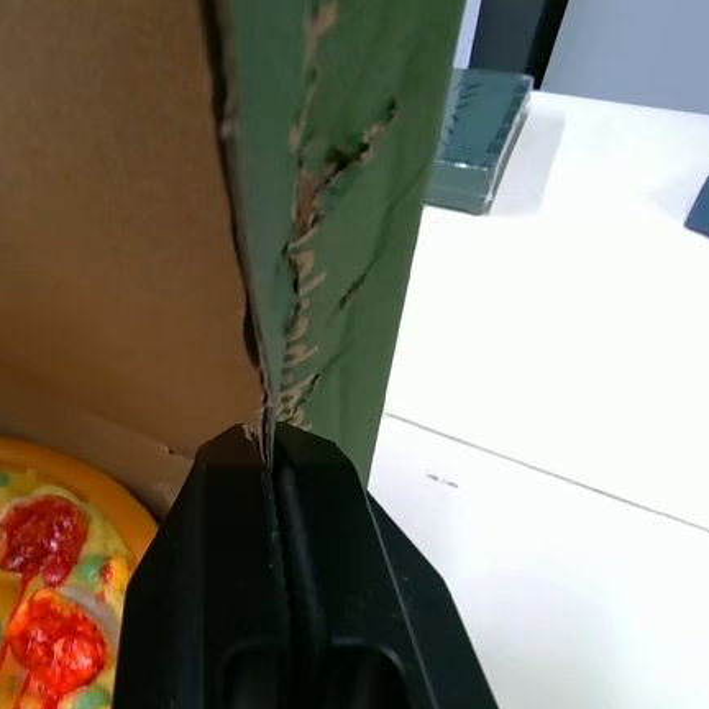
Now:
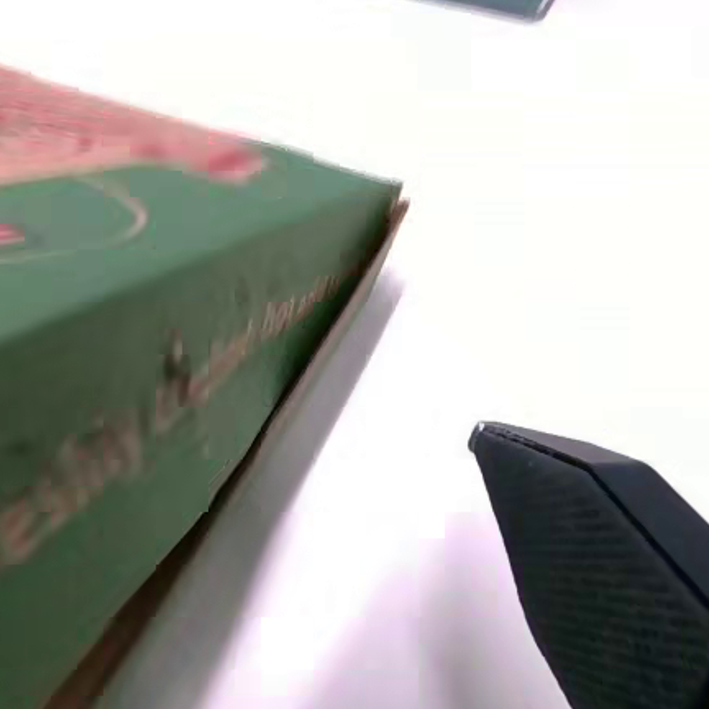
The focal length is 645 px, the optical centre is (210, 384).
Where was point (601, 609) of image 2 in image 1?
on the gripper
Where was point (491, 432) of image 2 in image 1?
on the gripper
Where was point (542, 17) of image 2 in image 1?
[485, 211]
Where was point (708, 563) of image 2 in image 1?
on the gripper
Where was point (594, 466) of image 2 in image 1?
on the gripper
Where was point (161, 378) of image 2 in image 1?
moved
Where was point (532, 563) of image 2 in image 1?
on the gripper
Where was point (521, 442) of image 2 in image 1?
on the gripper
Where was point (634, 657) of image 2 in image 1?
on the gripper
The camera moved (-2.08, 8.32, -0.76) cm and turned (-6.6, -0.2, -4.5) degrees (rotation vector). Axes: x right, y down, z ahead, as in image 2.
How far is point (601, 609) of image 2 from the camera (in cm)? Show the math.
Match in image 1: it moves with the camera, so can't triangulate
Depth ≈ 7.0 cm
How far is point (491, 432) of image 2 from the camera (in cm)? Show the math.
Match in image 1: it moves with the camera, so can't triangulate
Depth ≈ 10.0 cm
